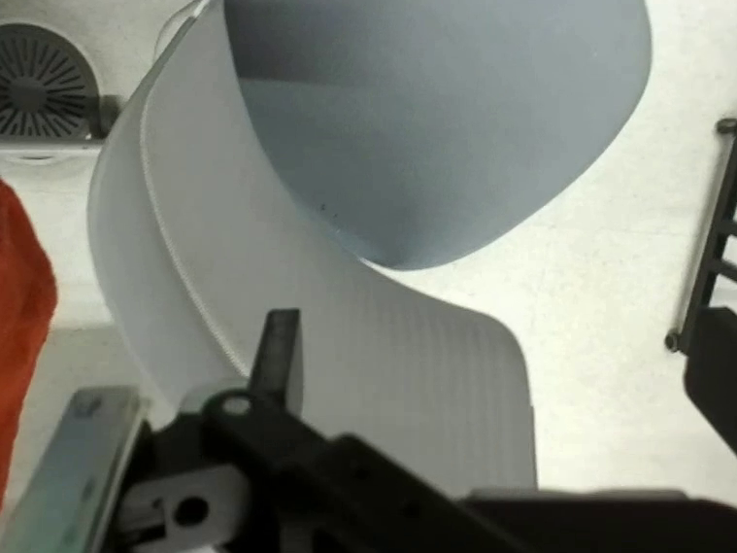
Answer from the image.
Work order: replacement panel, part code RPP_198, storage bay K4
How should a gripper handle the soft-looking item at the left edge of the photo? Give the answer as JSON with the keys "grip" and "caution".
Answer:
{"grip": "pinch a fold gently", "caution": "lift slowly so it does not snag on nearby parts"}
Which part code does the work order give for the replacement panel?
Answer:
The part code is RPP_198.
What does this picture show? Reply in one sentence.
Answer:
A close view from a gripper shows a curved grey panel and a smooth blue-grey rounded surface against a pale background, with a round slotted disc and something orange-red on the left and a dark barred object on the right.
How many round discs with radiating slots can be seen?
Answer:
There is one round disc with radiating slots.
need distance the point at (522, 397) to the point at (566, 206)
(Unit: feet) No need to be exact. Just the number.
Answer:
3
